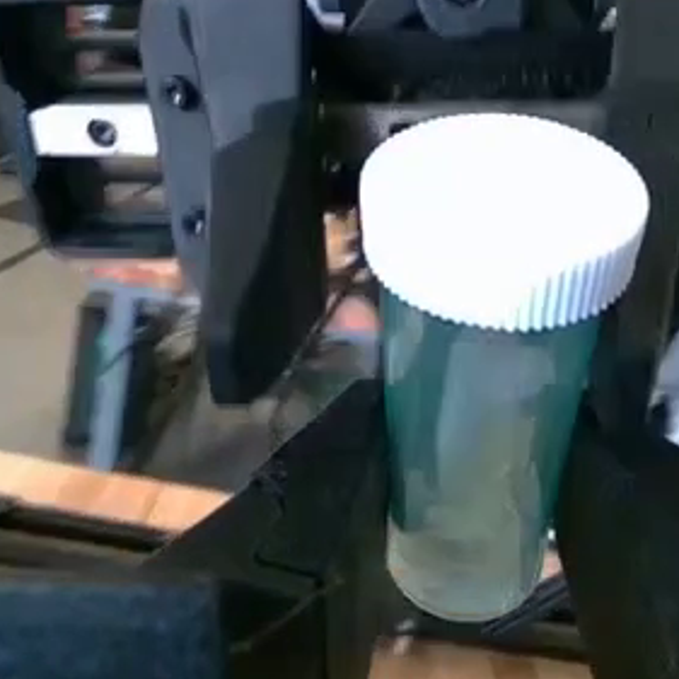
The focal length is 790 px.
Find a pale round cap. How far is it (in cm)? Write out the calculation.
Pixel: (503, 196)
Opposite edges: (363, 222), (646, 222)
Apparent size = 646 − 363 = 283 px
Actual size ≈ 2.7 cm
Distance from the camera = focal length × actual size / apparent size = 790 × 2.7 / 283 = 7.5 cm
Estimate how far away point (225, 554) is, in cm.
6.1
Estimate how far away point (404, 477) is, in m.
0.09
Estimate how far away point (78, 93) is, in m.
0.16
